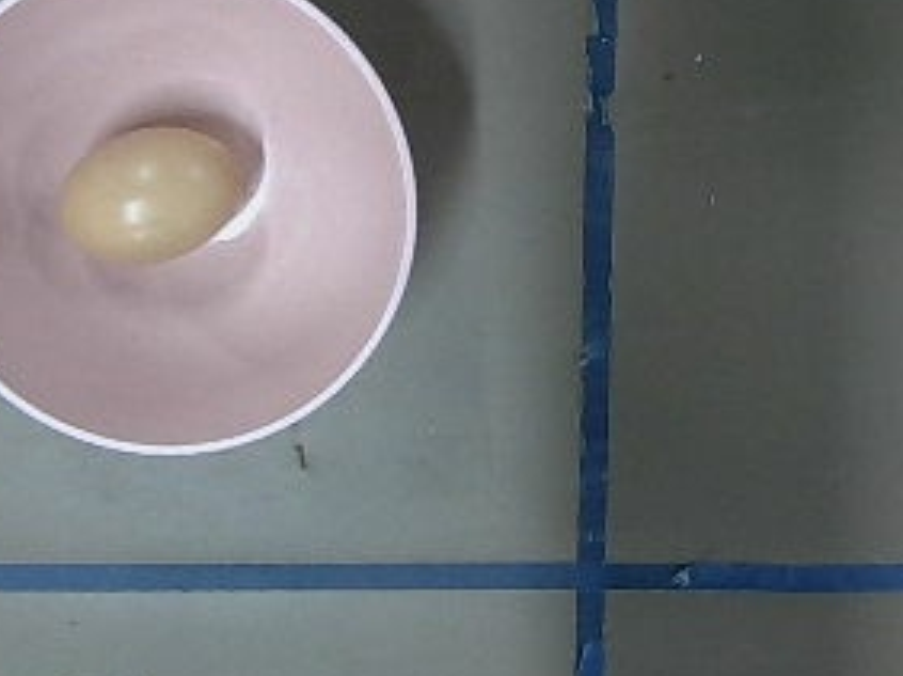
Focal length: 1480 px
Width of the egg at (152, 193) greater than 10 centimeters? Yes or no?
no
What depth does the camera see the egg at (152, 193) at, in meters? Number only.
0.464
